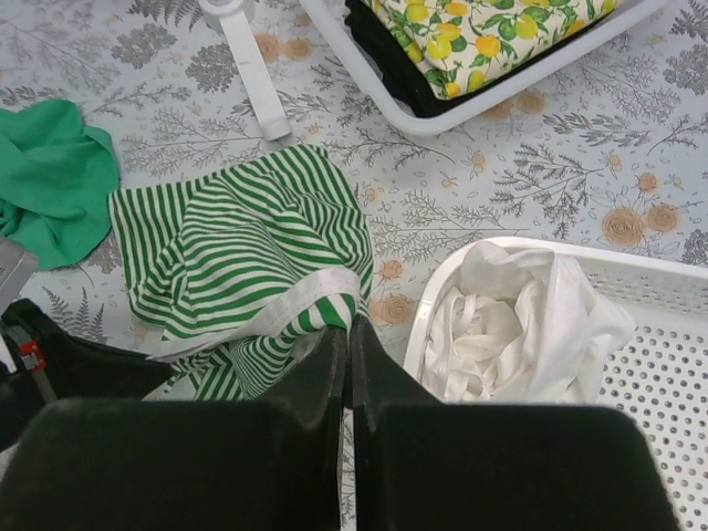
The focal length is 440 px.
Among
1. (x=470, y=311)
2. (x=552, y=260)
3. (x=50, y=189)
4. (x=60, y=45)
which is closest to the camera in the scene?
(x=552, y=260)

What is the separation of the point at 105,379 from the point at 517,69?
17.51 inches

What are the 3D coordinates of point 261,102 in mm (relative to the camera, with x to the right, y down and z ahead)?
(-96, -175, 450)

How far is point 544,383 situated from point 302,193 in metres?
0.277

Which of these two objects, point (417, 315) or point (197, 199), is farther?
point (197, 199)

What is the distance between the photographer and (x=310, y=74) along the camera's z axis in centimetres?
47.7

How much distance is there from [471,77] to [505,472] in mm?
420

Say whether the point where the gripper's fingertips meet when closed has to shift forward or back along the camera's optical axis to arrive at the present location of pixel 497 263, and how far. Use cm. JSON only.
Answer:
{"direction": "forward", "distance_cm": 17.6}

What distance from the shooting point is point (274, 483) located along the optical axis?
36mm

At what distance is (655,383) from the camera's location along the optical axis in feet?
1.298

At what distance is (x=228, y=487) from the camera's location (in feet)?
0.099

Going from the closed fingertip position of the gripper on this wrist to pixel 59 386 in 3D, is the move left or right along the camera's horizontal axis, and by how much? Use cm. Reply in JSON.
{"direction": "left", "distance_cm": 18.3}

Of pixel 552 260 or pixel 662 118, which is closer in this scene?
pixel 552 260

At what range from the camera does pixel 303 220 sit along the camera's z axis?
1.351 feet

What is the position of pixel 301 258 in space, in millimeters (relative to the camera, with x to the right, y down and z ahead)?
(-48, -11, 397)

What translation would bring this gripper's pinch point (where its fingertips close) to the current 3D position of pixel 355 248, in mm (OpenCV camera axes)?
(3, -40, 272)

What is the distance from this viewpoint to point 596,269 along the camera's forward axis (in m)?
0.352

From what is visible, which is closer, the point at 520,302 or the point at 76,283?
the point at 520,302

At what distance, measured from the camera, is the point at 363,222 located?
1.440ft

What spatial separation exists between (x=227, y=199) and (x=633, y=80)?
1.461 feet

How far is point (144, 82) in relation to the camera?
0.485 m

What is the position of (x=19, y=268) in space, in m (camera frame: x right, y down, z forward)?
(-0.184, -0.001, 0.236)

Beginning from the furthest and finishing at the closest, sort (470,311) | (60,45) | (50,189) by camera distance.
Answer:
(60,45)
(50,189)
(470,311)

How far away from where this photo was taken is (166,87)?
0.482 m

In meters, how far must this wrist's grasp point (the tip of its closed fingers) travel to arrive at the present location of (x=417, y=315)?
0.193

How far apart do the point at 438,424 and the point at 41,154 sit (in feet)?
1.679

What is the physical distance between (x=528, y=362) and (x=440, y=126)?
196 millimetres
